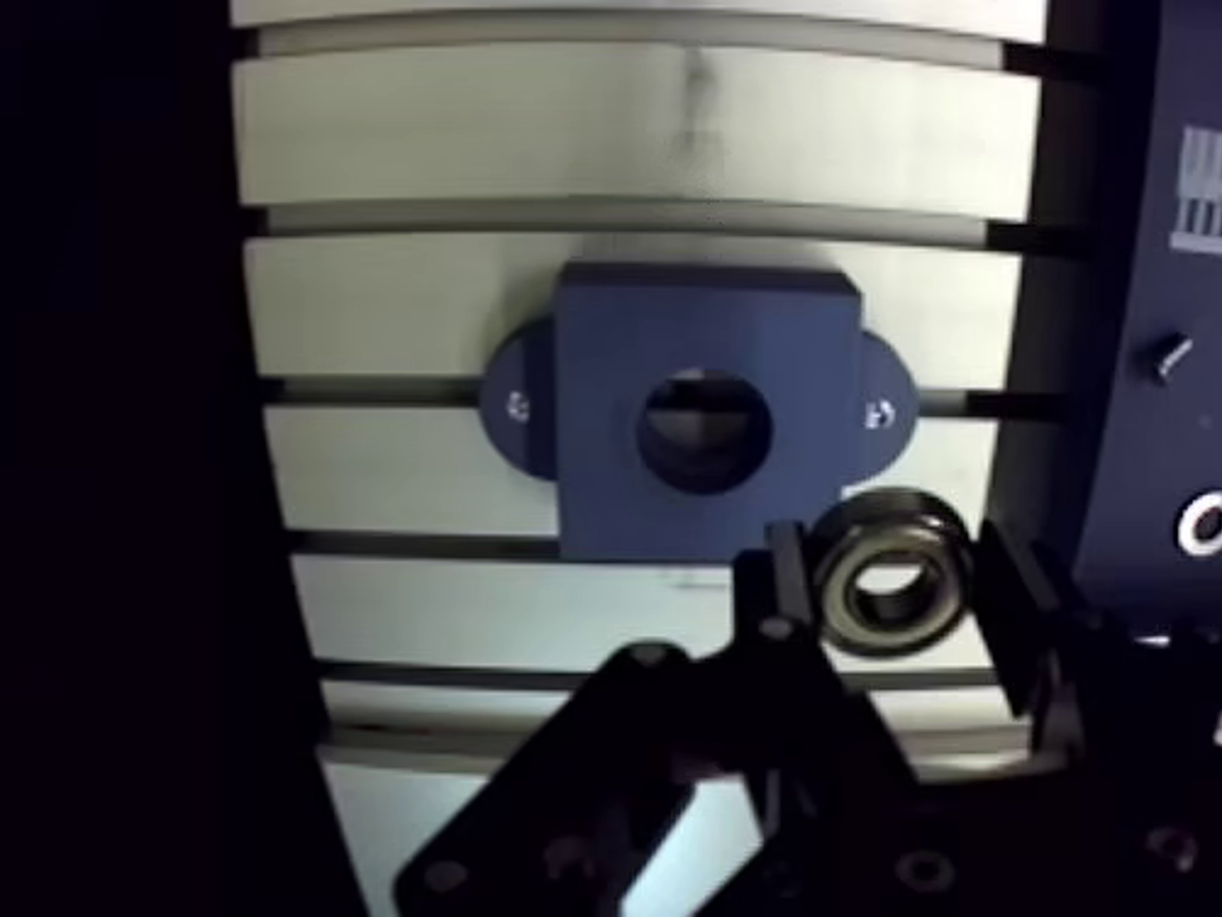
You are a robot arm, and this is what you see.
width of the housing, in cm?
7.9
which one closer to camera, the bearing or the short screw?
bearing
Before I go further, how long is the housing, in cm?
11.8
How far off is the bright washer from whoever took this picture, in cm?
28.1
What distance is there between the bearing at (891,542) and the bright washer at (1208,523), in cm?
17.0
